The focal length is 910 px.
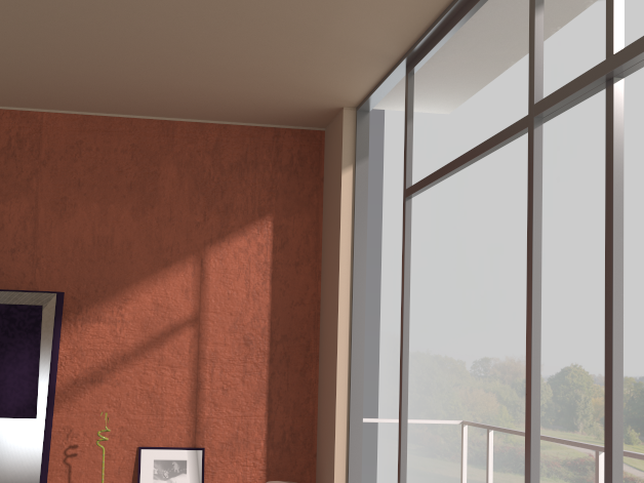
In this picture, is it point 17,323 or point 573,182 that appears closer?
point 17,323

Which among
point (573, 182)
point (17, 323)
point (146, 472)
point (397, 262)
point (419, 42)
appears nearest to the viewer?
point (419, 42)

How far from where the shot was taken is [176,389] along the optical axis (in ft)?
20.6

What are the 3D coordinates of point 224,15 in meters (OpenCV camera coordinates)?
(-0.49, -1.13, 4.61)

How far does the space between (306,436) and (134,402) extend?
1.24 m

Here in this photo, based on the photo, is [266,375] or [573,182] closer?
[266,375]

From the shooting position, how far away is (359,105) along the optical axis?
6.13 m

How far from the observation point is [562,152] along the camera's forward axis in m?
22.7

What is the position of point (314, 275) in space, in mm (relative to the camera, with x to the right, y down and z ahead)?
(-58, 247, 6600)

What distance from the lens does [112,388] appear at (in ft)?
20.3

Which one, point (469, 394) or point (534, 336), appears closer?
point (534, 336)

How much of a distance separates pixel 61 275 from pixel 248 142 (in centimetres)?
165

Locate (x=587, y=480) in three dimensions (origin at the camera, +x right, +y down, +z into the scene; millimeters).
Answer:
(6168, 5578, 21360)

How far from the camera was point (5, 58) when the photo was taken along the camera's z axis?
5287mm

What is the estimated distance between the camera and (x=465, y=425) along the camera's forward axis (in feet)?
20.0

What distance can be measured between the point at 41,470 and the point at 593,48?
1994 centimetres

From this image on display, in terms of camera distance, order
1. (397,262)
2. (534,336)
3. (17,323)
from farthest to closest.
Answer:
(397,262)
(17,323)
(534,336)

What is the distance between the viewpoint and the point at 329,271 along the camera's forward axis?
20.8 feet

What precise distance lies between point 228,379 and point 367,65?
2428mm

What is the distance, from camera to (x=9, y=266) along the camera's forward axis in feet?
20.2

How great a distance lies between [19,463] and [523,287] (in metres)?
18.4

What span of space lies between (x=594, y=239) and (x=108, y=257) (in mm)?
17627

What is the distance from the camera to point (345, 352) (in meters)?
5.98
